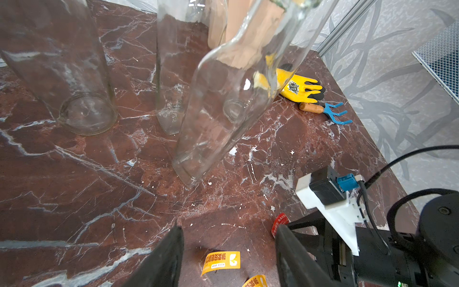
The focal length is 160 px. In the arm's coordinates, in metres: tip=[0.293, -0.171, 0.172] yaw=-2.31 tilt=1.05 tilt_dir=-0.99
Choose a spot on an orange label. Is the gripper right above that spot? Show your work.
Orange label: pixel (222, 259)
Going straight down, the gripper lands at: (182, 239)
Offset right in the picture: about 0.060 m
Offset up in the picture: about -0.024 m
Picture right, in the arm's axes = (cos(yaw), sin(yaw)) = (cos(-2.31), sin(-2.31)) = (-0.674, -0.739)
Picture up, in the arm's axes = (-sin(yaw), cos(yaw)) = (0.739, -0.674)
Move = offset right * picture right + offset up * picture up = 0.060 * (-0.674, -0.739) + (-0.024) * (0.739, -0.674) = (-0.058, -0.028) m
Target = tip + move = (0.293, -0.171) + (-0.058, -0.028) = (0.235, -0.199) m
Length of the move = sqrt((-0.058)^2 + (-0.028)^2) = 0.064 m
Lined up (within 0.02 m)? 0.064 >= 0.02, so no
